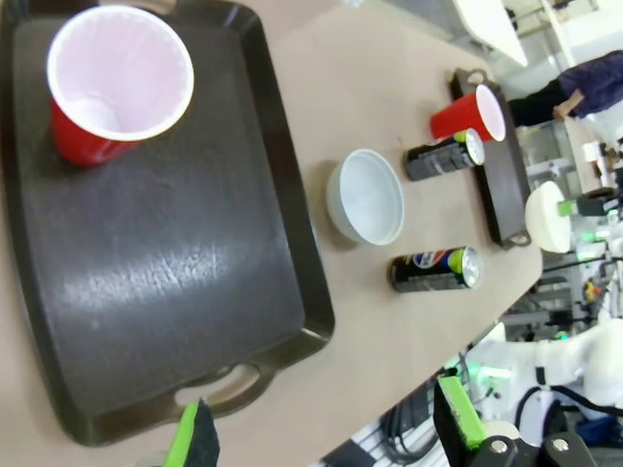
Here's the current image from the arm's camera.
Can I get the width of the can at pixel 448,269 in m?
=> Approximately 0.048 m
